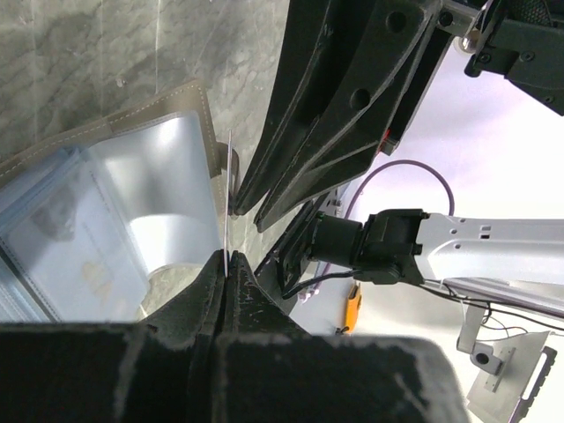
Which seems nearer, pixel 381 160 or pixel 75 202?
pixel 75 202

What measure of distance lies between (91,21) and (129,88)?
0.037 meters

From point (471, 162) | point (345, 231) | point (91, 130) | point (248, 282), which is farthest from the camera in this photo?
point (471, 162)

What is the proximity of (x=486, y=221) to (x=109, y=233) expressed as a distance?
14.93 inches

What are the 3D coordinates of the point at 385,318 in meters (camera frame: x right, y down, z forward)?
(0.316, 0.330, 1.201)

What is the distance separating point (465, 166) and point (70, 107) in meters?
0.668

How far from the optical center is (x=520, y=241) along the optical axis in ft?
1.265

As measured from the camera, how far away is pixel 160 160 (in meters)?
0.191

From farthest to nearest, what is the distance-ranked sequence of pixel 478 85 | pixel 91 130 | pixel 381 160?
1. pixel 381 160
2. pixel 478 85
3. pixel 91 130

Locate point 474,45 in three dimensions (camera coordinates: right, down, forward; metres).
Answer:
(0.118, -0.102, 0.245)

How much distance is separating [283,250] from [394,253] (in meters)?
0.125

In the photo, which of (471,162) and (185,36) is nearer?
(185,36)

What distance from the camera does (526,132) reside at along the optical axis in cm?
62.3

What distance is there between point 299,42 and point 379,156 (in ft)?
1.961

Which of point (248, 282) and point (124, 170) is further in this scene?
point (124, 170)

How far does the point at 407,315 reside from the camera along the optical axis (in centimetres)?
116.8

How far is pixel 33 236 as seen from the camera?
0.443 feet

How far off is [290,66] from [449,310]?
108.3cm

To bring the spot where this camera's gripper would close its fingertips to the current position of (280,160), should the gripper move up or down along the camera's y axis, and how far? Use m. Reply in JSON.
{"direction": "up", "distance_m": 0.045}

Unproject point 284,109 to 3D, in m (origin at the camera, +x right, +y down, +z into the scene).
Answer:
(0.001, -0.050, 0.187)

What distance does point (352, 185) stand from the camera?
0.699m

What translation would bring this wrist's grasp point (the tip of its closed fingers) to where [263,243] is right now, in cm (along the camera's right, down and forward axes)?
(0.0, 1.5, 25.4)

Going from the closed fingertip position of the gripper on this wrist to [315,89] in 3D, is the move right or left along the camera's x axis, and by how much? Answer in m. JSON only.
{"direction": "right", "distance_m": 0.036}

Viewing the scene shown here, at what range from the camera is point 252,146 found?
13.36 inches

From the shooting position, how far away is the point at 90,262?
0.546 feet

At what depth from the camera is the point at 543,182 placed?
651 millimetres

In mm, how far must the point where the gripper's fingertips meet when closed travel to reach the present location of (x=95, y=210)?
72
